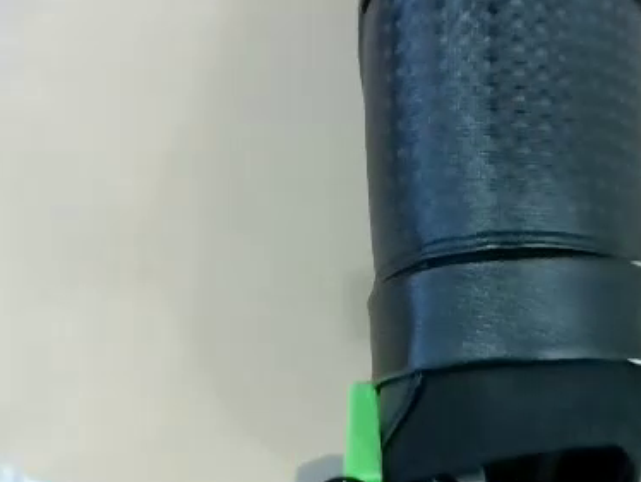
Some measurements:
How far from the camera would you say pixel (148,163) is? A rough figure will do. Tell me briefly.
=> 25 cm.
If I'm looking through this camera, how far away is pixel (144,36)? A rough figure will do. Tell me briefly.
=> Roughly 24 cm.
Camera-to-pixel (218,289) range? A rough figure will do. Tell me briefly.
=> About 26 cm.
How far from the camera would you say pixel (52,391) is? A rough figure will do. Tell me briefly.
=> 31 cm, roughly.
Range to pixel (91,204)? A rough figure will do. Answer in a sentence.
=> Its depth is about 27 cm.
How far is pixel (218,289) to pixel (388,338)? A rough figure will do. Tell me briefly.
=> Best guess: 15 cm.
